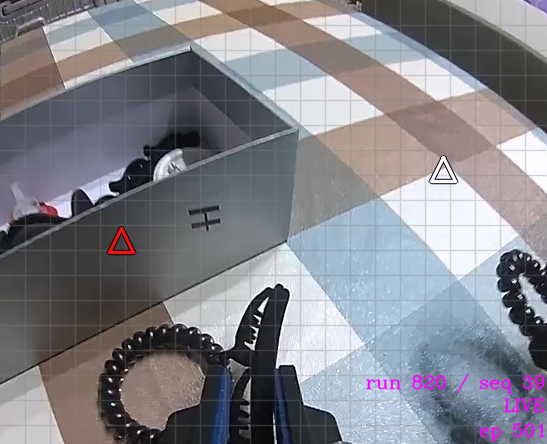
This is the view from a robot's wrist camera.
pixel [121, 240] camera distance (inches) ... 5.0
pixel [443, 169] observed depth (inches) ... 9.3
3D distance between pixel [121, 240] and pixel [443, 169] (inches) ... 7.8
